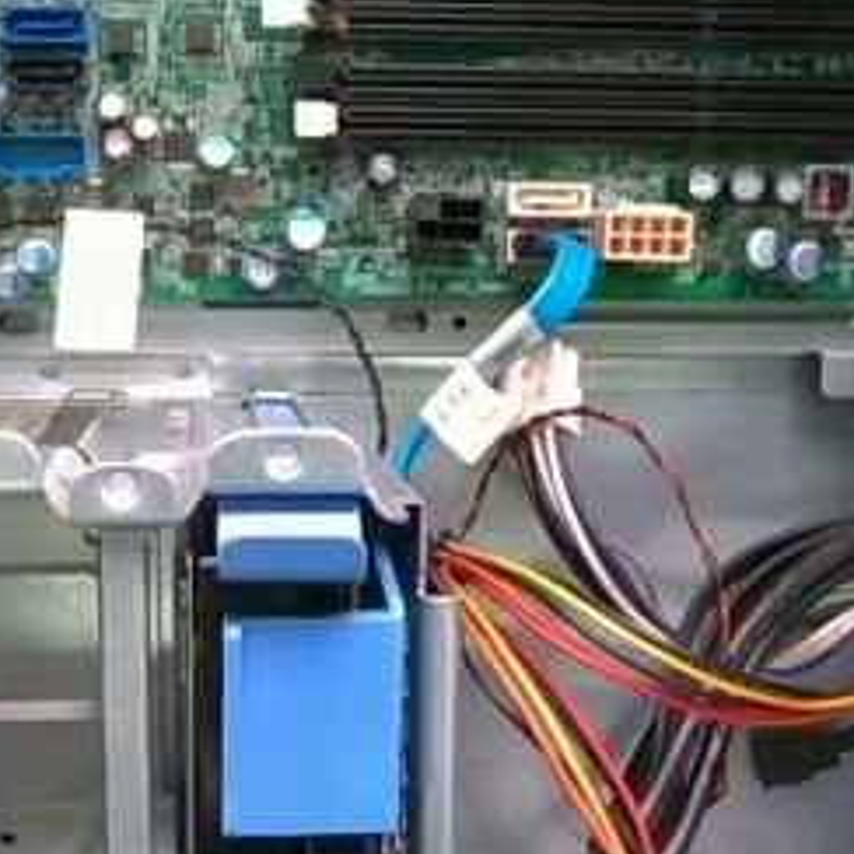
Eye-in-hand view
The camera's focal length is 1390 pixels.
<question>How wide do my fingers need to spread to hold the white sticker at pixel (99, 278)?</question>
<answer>Something like 14 mm.</answer>
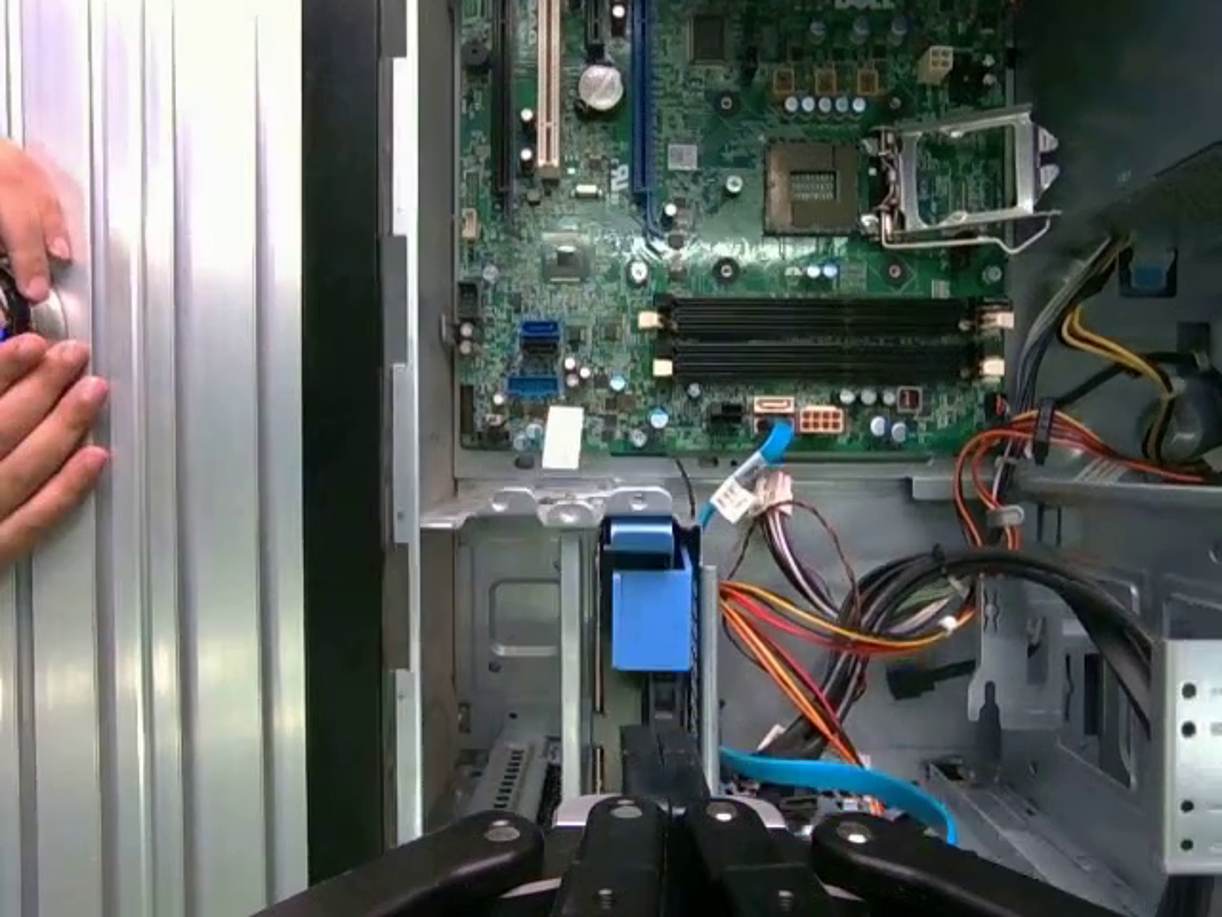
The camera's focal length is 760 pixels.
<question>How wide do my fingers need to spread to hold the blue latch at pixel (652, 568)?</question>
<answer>Something like 22 mm.</answer>
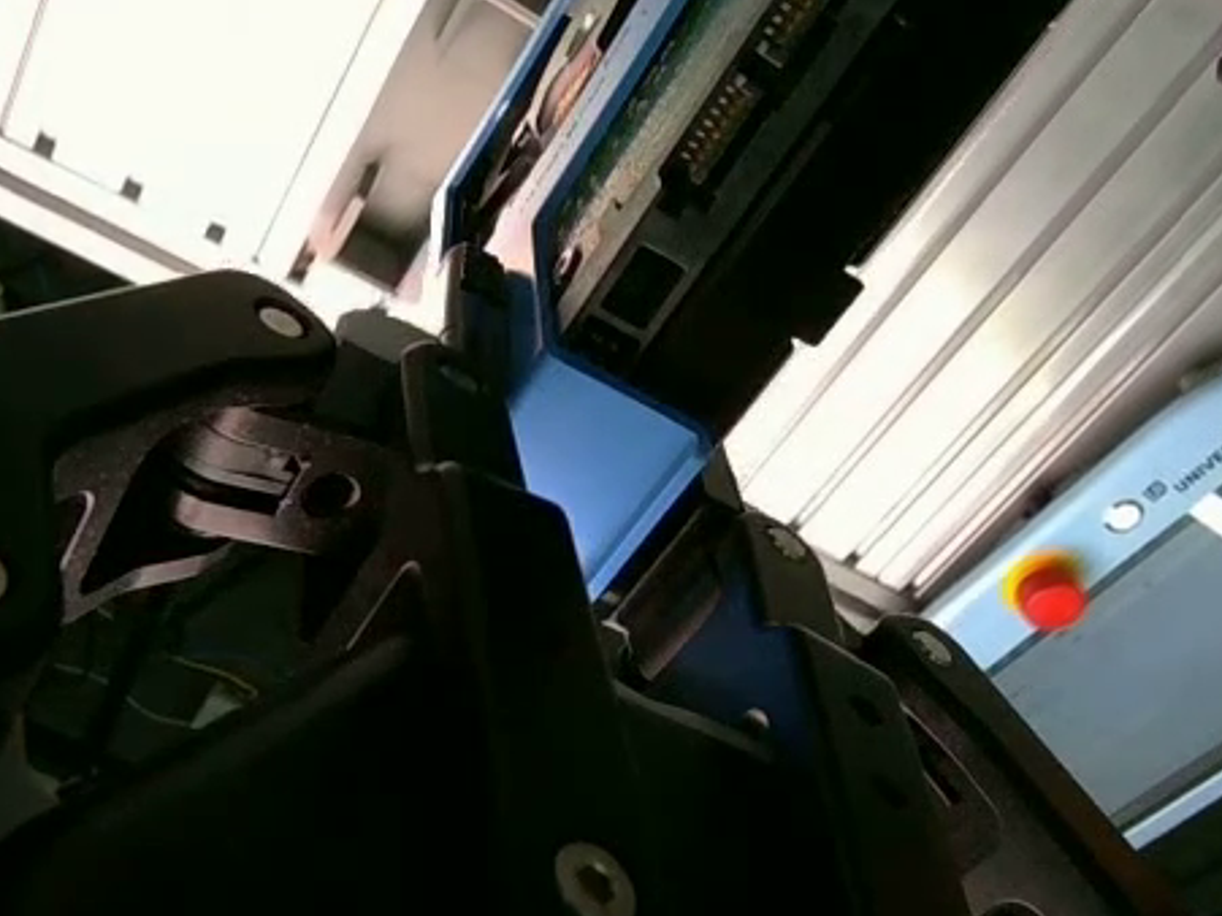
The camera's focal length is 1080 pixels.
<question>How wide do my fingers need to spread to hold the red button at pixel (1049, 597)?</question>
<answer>Something like 30 mm.</answer>
